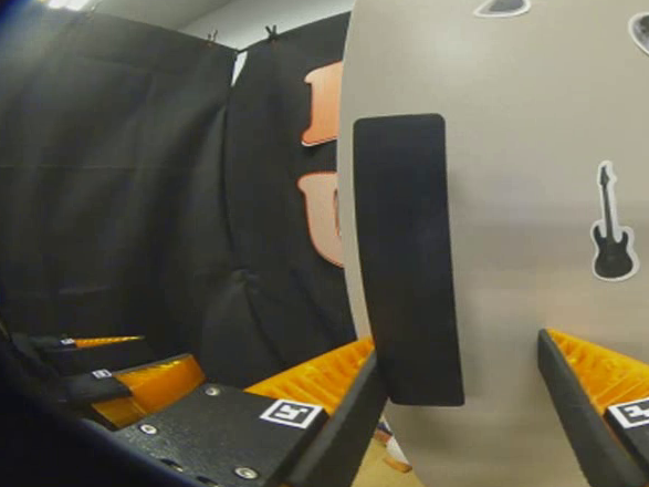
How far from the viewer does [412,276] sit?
0.115 m

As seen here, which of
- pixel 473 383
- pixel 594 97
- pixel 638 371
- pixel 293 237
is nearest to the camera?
pixel 638 371

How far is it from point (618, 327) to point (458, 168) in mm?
110

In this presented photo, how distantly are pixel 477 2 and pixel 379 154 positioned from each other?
4.00 inches

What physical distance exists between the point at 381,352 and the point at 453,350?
0.027 metres

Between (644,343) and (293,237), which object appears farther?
(293,237)

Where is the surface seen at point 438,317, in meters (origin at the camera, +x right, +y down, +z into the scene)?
(0.037, 0.029, 0.114)

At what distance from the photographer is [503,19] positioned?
0.365 ft

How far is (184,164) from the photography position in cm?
93.1

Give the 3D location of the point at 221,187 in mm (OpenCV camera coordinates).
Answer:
(-288, -155, 923)

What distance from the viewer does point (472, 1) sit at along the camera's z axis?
11.6 centimetres

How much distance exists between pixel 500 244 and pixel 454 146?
1.97 inches

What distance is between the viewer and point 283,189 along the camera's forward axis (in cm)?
88.2

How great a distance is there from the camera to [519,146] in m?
0.119

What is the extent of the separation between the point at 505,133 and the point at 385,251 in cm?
7.4

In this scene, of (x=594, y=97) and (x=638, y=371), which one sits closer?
(x=638, y=371)

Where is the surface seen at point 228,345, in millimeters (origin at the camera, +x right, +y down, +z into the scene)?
(-295, 321, 942)

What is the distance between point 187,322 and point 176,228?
299 millimetres

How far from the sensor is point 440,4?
12.3 centimetres

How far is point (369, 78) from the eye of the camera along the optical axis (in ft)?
0.465

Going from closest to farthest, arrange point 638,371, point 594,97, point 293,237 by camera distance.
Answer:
point 638,371, point 594,97, point 293,237

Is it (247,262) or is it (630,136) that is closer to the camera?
(630,136)

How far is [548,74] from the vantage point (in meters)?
0.108
